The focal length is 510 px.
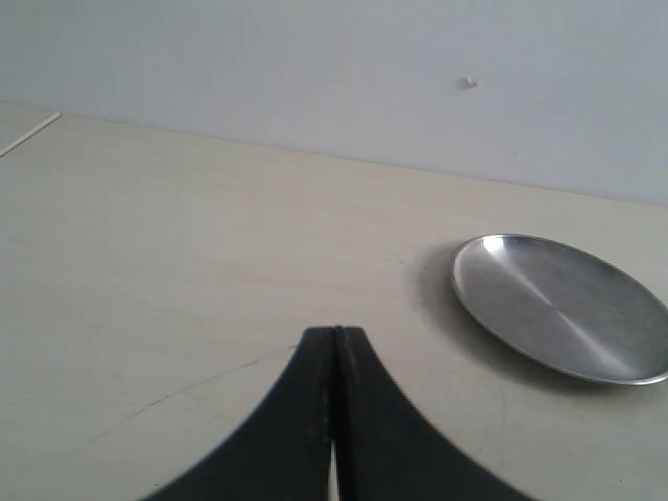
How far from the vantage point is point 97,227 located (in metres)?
0.486

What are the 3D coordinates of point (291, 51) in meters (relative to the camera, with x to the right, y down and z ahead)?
(-0.049, -0.213, 0.625)

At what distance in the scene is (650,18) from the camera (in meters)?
0.583

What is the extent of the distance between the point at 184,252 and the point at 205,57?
0.929ft

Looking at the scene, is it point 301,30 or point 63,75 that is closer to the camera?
point 301,30

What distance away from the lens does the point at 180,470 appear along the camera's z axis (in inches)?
11.68

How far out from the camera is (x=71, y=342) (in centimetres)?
36.4

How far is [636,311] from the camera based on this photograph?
48.2 cm

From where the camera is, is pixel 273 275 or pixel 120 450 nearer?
pixel 120 450

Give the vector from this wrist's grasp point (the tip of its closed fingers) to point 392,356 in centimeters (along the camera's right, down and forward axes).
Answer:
(4.6, 6.8, 27.8)

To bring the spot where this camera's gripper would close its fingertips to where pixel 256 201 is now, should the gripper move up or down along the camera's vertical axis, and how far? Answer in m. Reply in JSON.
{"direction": "up", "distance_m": 0.060}

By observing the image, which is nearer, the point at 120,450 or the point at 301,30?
the point at 120,450

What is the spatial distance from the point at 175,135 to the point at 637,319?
1.871 feet

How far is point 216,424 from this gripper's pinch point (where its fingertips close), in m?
0.237

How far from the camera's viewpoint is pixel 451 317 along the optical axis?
1.463ft

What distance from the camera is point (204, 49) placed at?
62.9 centimetres

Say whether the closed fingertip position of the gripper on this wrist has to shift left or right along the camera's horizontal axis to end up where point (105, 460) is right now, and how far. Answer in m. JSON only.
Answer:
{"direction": "left", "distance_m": 0.130}

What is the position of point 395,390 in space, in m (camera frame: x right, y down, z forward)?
(0.011, 0.028, 0.088)

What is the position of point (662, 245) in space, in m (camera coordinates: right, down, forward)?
(0.393, 0.022, 0.617)

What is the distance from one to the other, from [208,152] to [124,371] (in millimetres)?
361

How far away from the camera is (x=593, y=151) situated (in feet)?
2.225

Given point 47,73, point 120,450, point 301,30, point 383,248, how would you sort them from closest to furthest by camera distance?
point 120,450, point 383,248, point 301,30, point 47,73

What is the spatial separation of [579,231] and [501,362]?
28.4cm

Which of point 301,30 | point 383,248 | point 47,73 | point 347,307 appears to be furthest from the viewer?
point 47,73

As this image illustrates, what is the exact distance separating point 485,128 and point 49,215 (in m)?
0.513

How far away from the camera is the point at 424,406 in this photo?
14.19 inches

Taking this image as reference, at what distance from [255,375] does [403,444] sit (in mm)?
307
